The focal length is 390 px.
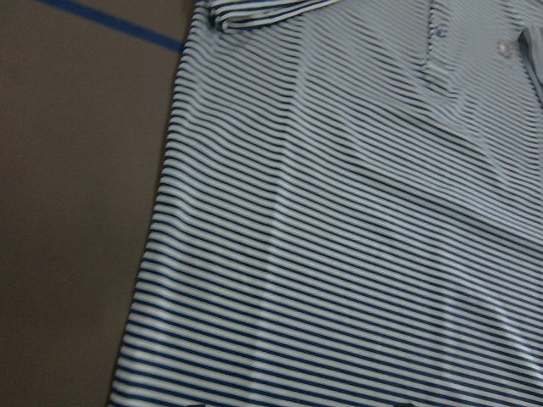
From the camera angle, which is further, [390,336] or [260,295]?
[390,336]

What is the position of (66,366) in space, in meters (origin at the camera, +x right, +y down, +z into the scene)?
(-0.110, 0.086, 0.211)

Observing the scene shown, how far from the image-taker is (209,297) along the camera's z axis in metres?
0.249

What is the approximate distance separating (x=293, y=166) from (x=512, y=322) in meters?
0.231

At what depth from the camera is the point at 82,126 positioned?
24.4 cm

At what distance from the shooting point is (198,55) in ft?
0.926

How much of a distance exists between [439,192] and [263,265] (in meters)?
0.172

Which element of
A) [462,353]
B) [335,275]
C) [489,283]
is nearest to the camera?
[335,275]

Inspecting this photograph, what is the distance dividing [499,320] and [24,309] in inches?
13.62

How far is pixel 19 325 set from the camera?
0.207 meters

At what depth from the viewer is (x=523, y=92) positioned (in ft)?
1.372

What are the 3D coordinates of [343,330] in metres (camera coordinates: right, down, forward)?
(0.050, 0.088, 0.278)

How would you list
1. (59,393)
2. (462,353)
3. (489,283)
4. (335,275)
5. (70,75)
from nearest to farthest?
(59,393)
(70,75)
(335,275)
(462,353)
(489,283)

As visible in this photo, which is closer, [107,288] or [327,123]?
[107,288]

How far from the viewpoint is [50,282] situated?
0.714 ft

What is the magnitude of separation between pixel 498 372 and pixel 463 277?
7.9 centimetres

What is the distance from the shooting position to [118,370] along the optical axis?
0.219 m

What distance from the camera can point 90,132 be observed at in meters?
0.245

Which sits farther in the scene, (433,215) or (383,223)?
(433,215)

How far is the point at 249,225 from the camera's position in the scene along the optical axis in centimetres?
27.0

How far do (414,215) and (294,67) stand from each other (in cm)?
15.4

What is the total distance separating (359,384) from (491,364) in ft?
0.408

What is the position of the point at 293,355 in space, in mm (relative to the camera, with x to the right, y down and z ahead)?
(15, 99, 261)
